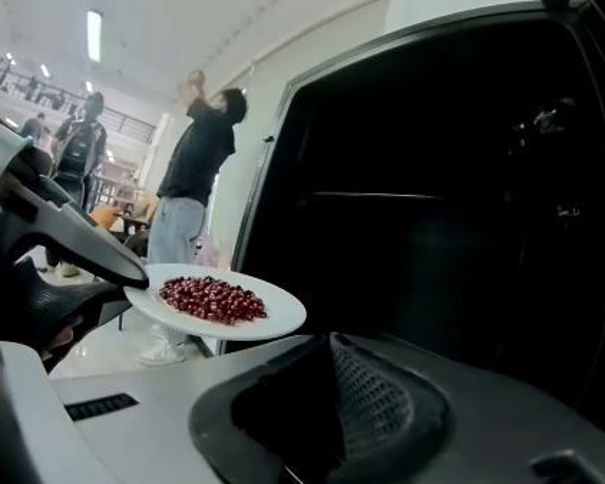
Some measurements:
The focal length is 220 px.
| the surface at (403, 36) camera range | 160 mm. |
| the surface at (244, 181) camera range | 1477 mm. |
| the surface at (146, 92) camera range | 2913 mm. |
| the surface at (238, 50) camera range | 1830 mm. |
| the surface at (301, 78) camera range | 287 mm. |
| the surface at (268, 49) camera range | 1619 mm. |
